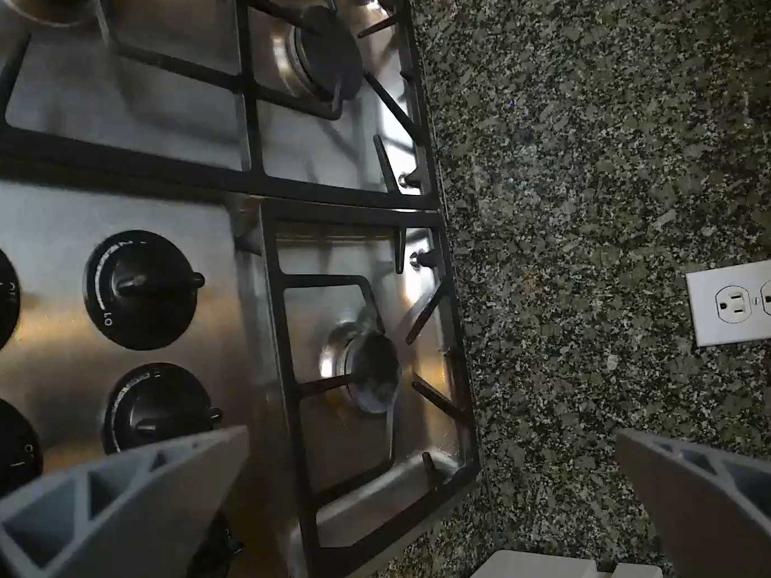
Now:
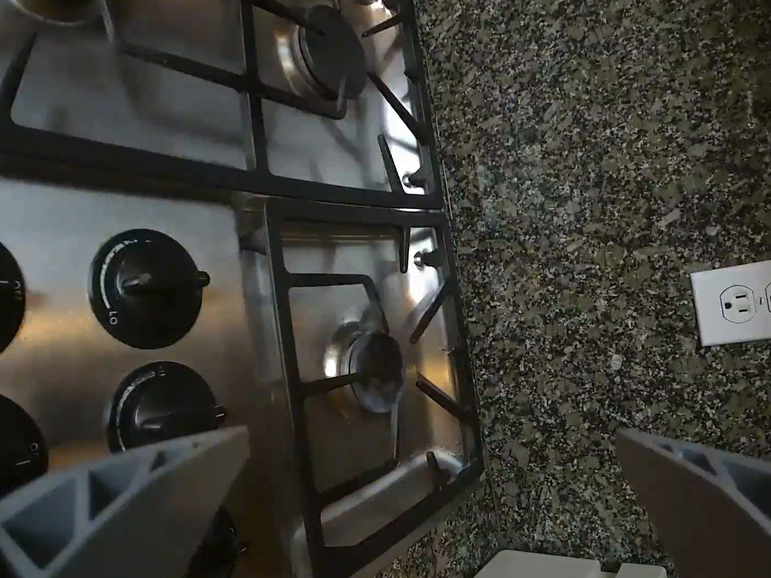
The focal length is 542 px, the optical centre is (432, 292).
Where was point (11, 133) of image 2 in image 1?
[5, 135]
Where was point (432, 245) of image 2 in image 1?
[428, 245]
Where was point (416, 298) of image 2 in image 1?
[413, 299]
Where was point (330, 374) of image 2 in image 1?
[325, 375]
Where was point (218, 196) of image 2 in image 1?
[213, 197]
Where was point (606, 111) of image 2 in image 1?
[602, 112]
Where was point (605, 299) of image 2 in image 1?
[601, 300]
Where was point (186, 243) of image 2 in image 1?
[181, 244]
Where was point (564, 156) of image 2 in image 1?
[560, 156]
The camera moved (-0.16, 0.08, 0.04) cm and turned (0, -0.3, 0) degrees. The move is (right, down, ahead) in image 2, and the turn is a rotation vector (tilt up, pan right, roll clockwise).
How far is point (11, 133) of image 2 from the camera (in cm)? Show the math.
In image 1: (5, 135)
Lens distortion: too large to triangulate
Depth ~ 22.9 cm
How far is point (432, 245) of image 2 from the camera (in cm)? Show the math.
In image 1: (428, 245)
Lens distortion: small
Without the rotation = (428, 245) rotated by (0, 0.3, 0) degrees = (431, 245)
Shift in x = 431 - 432 = -1 px, too small to triangulate
Depth ~ 55.3 cm
